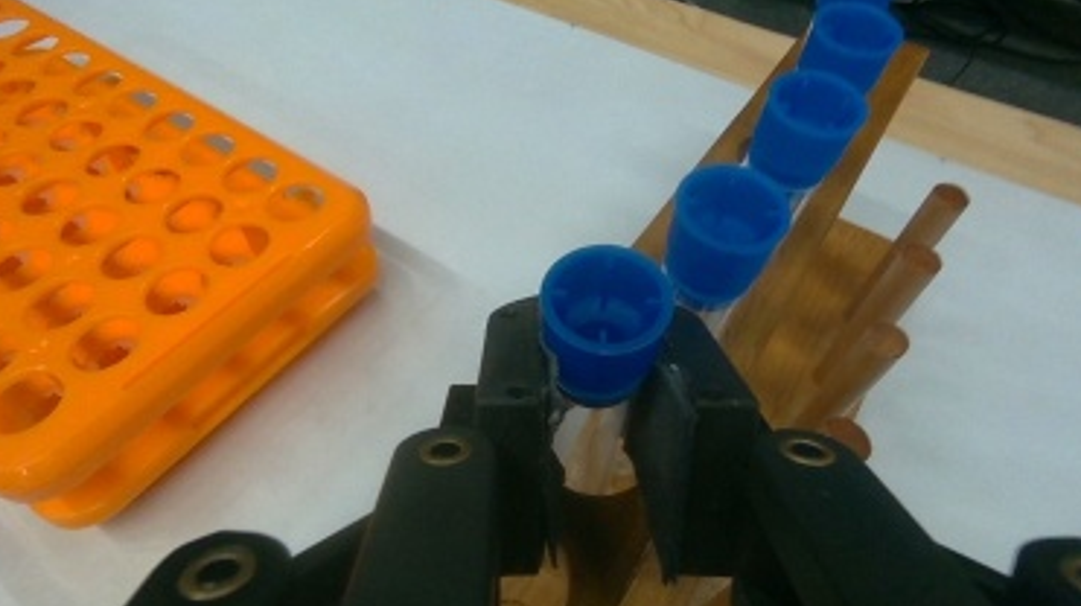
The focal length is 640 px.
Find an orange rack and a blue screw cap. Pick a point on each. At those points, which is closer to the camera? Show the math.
Orange rack: at (144, 254), depth ≈ 19.0 cm
Blue screw cap: at (729, 205), depth ≈ 7.7 cm
Comparison: 7.7 < 19.0
Answer: blue screw cap
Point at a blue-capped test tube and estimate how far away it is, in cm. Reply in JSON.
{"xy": [607, 292], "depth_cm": 8.7}
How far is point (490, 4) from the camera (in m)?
0.370
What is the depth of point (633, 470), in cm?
9.3
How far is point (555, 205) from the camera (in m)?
0.269
